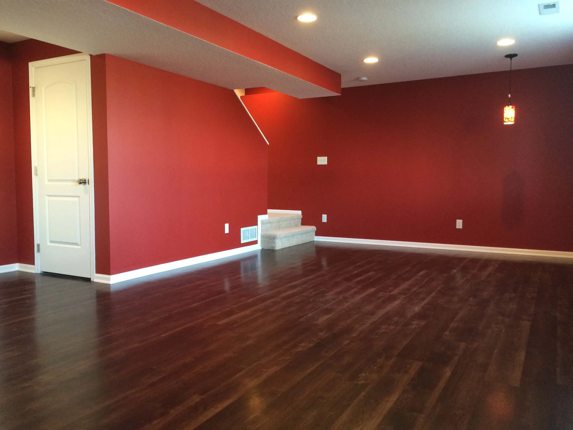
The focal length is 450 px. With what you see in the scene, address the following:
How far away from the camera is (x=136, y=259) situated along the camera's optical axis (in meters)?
4.32

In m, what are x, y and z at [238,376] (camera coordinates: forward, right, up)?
(2.14, -0.23, -0.77)

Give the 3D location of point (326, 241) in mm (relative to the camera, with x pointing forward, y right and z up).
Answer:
(7086, 635, -412)

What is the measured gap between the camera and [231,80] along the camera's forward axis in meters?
4.99

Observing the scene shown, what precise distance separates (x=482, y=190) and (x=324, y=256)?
7.68ft

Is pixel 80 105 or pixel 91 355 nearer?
pixel 91 355

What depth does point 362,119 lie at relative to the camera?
22.1ft

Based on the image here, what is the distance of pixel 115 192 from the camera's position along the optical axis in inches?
160

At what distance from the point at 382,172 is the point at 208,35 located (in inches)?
150

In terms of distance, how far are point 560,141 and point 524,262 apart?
5.28 feet

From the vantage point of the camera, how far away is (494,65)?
18.0ft

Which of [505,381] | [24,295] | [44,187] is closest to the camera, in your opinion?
[505,381]

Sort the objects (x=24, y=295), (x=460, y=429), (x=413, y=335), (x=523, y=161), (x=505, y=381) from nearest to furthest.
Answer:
(x=460, y=429), (x=505, y=381), (x=413, y=335), (x=24, y=295), (x=523, y=161)

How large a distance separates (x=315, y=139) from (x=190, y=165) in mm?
2733

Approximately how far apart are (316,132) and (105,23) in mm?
4393

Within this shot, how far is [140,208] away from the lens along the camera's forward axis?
4.34 meters

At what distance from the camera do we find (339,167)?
22.9 feet

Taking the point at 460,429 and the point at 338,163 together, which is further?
the point at 338,163

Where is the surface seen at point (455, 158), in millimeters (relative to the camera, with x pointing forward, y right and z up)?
(6145, 2314, 775)

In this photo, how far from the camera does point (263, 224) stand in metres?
6.36

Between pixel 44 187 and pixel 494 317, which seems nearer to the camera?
pixel 494 317

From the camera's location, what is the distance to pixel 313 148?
282 inches

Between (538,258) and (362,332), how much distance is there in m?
3.78
